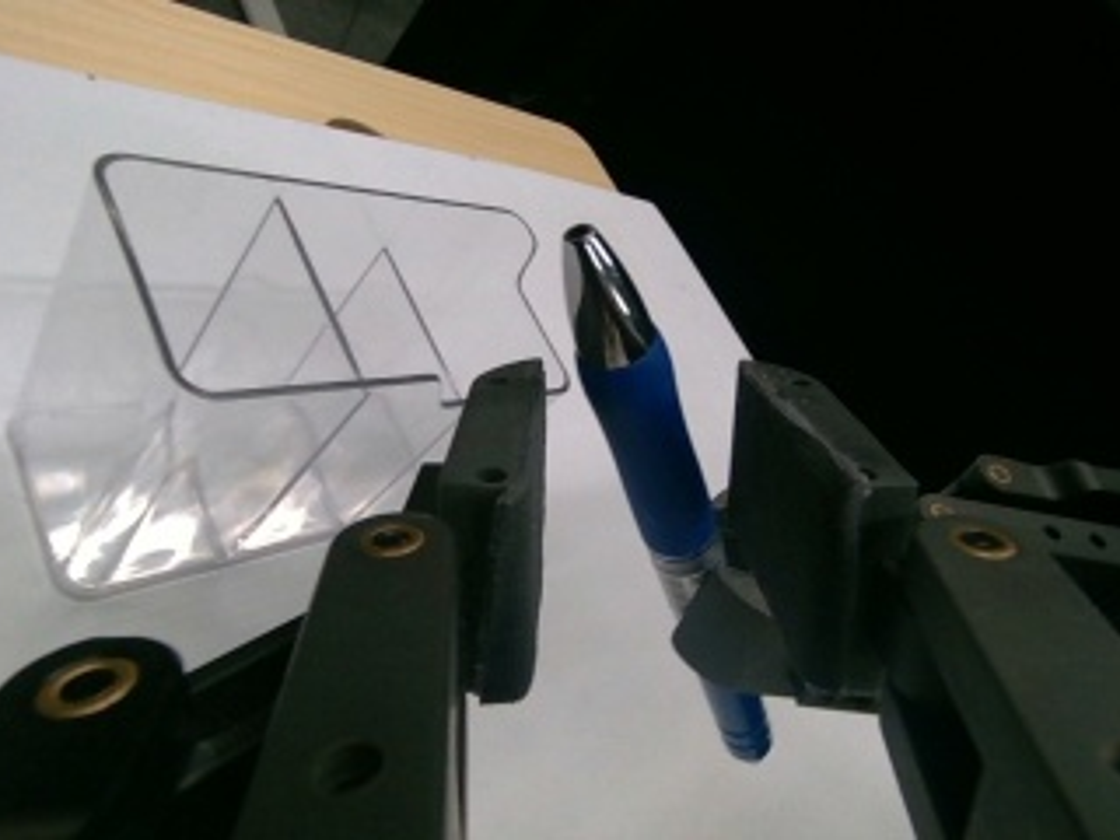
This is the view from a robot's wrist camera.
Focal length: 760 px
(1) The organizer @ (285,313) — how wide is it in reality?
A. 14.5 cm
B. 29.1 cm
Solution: A
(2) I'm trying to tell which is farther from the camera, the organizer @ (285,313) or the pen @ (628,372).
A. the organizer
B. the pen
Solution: A
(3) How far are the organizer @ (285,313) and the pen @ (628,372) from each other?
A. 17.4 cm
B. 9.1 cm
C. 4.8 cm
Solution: A
